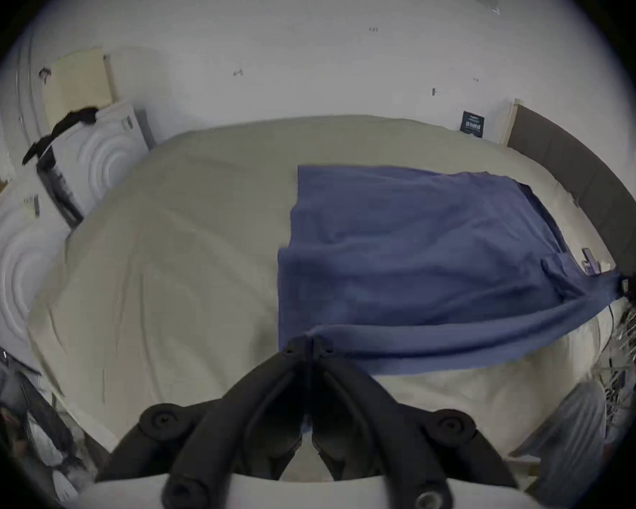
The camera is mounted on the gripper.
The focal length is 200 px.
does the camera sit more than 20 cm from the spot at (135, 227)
yes
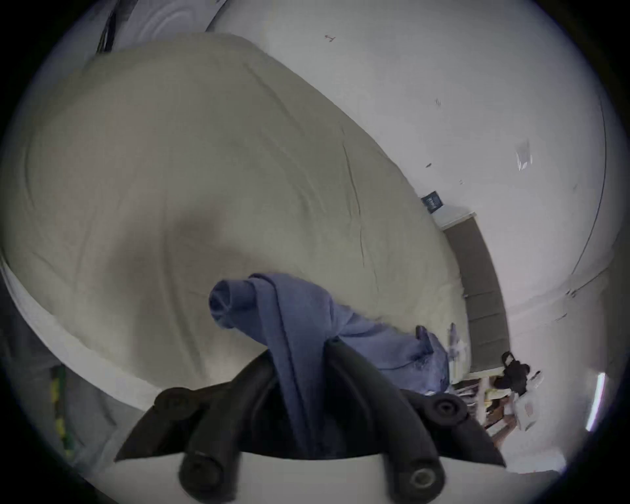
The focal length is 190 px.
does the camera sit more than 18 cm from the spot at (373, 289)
yes
